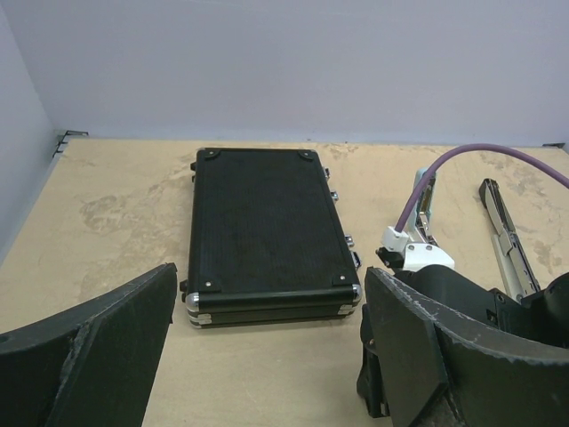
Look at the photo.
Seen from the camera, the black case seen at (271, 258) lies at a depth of 42.7 centimeters.
